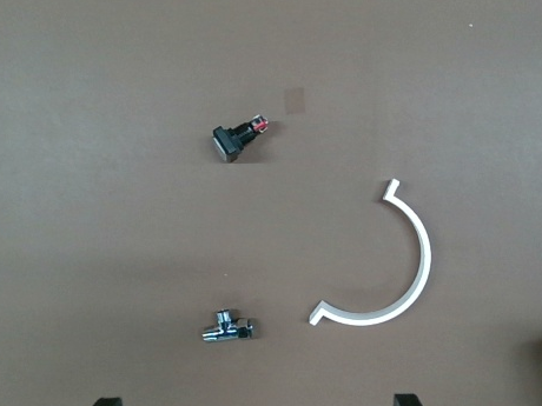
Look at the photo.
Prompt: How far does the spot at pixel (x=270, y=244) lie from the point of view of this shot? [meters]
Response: 0.550 meters from the camera.

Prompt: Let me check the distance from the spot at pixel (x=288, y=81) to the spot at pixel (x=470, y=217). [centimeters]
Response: It comes to 26.5 centimeters.

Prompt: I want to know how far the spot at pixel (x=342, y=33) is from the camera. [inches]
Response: Close to 21.0 inches.

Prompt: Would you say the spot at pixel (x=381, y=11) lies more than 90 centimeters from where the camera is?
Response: No.

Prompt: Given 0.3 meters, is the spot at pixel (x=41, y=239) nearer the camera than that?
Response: No.

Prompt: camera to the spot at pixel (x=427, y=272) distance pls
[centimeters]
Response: That's 51.3 centimeters.

